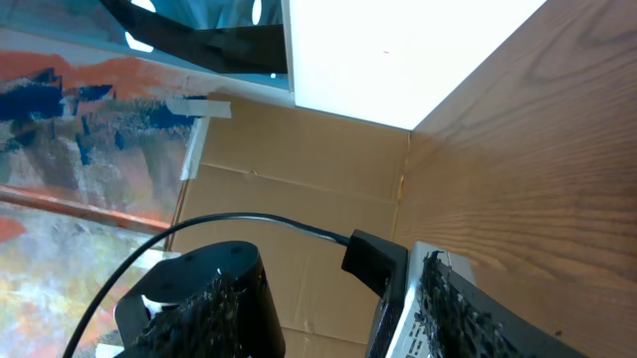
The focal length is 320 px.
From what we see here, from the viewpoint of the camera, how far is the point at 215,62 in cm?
91.9

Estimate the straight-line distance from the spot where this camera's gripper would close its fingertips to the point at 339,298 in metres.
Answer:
0.809

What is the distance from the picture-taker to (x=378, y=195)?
2.962ft

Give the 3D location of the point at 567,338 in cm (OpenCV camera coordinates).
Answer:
(21.9, 14.0, 27.8)

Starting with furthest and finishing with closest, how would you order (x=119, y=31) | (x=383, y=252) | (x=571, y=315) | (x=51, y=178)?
(x=119, y=31)
(x=51, y=178)
(x=571, y=315)
(x=383, y=252)

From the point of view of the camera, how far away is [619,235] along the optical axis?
0.253m

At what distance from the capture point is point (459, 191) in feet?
1.796

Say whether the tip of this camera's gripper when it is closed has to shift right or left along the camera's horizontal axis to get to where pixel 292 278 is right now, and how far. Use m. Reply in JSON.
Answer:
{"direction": "left", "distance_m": 0.061}

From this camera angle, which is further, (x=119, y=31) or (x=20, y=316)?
(x=119, y=31)

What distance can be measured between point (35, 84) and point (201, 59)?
1.602 feet

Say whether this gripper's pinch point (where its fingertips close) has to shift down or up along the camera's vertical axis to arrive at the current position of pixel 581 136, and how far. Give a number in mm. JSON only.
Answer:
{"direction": "up", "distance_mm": 74}

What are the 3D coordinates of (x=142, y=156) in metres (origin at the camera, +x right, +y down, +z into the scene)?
(-0.484, -0.058, 0.901)

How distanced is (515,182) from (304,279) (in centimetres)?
59.7

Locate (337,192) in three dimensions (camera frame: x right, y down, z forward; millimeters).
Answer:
(62, 42, 900)

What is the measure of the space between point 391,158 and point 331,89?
0.893 ft

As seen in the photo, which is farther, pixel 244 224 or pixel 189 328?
pixel 244 224

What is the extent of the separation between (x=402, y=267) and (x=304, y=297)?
772 millimetres

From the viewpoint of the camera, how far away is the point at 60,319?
0.823m

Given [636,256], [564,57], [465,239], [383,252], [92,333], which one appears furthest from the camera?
[92,333]

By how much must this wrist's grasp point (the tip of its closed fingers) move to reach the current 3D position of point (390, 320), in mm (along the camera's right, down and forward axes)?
(28, 18, 23)

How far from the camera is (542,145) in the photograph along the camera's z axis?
0.362 m

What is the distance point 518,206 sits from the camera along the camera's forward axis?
38.3 centimetres

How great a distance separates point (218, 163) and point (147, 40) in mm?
392

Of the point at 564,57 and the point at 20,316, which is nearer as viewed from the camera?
the point at 564,57

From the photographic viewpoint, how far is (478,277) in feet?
1.427

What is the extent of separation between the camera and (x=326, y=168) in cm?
91.0

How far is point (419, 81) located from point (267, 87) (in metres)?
0.454
